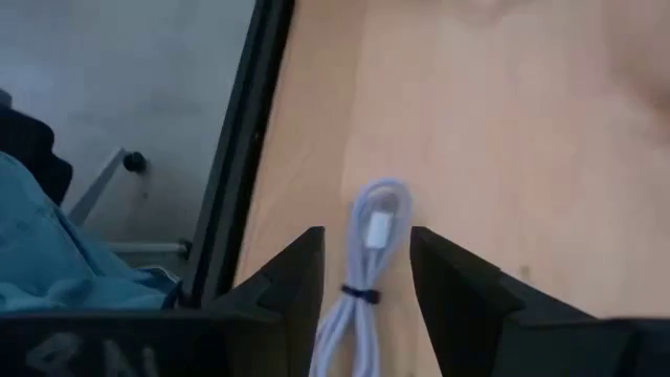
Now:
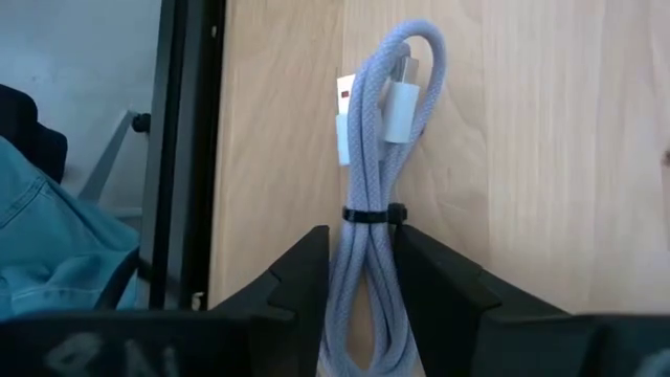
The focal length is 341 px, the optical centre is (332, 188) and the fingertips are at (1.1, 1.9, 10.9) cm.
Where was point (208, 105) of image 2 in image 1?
[246, 190]
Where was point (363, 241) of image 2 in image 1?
[350, 309]
